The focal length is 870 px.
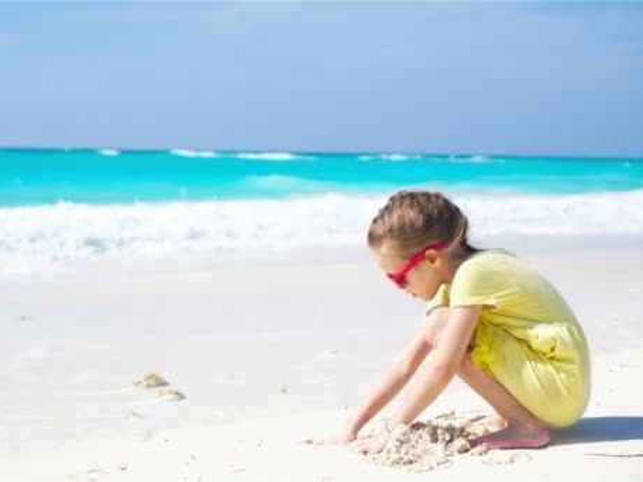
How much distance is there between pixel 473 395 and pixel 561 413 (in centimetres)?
112

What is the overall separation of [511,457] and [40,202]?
62.5 ft

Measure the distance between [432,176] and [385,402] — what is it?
34068 millimetres

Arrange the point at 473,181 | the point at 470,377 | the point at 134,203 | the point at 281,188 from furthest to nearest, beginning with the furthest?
the point at 473,181
the point at 281,188
the point at 134,203
the point at 470,377

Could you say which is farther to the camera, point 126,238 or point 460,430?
point 126,238

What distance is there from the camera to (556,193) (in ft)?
85.2

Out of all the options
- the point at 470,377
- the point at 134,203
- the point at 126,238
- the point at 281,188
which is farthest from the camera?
the point at 281,188

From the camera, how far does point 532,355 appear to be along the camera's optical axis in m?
3.08

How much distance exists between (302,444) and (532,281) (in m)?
1.07

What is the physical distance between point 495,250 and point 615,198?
18984mm

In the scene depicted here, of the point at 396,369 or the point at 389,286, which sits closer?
the point at 396,369

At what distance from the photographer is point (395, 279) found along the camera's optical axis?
3.06 meters

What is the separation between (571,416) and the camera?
316 cm

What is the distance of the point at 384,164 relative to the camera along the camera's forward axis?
158 ft

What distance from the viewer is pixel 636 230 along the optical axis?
1348 cm

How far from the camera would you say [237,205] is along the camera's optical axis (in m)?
18.1

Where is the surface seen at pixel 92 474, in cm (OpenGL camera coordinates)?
(-83, -84, -313)

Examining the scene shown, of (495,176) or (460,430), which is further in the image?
(495,176)

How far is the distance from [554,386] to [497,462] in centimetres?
35

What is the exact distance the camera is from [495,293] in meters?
2.95

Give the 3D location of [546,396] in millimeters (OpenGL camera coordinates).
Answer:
(784, -544, -3079)

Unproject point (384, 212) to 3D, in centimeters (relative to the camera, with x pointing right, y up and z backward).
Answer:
(21, 10, -300)

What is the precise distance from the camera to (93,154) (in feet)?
167
